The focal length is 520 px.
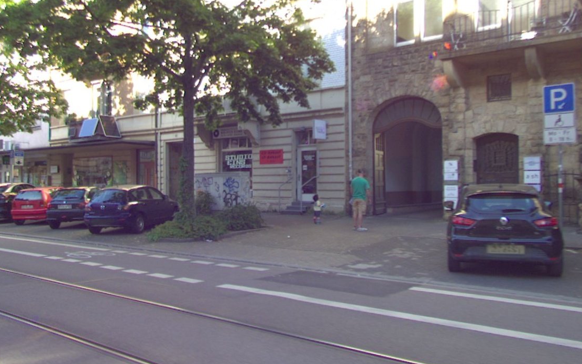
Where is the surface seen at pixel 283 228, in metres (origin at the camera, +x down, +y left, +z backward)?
(1.41, 0.26, -16.34)

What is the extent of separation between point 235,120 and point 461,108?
8584 millimetres

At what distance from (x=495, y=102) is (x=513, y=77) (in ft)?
2.96

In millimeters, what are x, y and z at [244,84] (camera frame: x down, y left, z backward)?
(-2887, 1437, -15749)

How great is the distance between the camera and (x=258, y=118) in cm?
1945

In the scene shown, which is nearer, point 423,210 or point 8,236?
point 8,236

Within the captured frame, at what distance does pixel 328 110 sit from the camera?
19541 millimetres

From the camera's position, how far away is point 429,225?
52.2 feet

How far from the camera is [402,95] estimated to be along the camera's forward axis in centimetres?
1812

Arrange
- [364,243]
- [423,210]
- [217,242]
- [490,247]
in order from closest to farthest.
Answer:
[490,247]
[364,243]
[217,242]
[423,210]

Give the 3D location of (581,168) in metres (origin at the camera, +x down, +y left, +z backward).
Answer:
(-0.36, -7.91, -15.16)

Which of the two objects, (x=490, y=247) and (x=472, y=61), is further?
(x=472, y=61)

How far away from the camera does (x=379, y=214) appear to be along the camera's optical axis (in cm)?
1961

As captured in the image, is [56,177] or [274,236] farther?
[56,177]

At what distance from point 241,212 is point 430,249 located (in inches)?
241

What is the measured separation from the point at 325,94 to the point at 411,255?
1014 centimetres

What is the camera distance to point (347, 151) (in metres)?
19.3

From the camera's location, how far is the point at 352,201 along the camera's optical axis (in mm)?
15740

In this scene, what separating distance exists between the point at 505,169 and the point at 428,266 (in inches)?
308

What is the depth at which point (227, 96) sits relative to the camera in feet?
70.3

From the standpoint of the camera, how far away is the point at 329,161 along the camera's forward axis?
64.9 feet

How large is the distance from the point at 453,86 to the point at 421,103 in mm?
1861

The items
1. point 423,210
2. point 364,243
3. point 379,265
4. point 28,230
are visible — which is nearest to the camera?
point 379,265
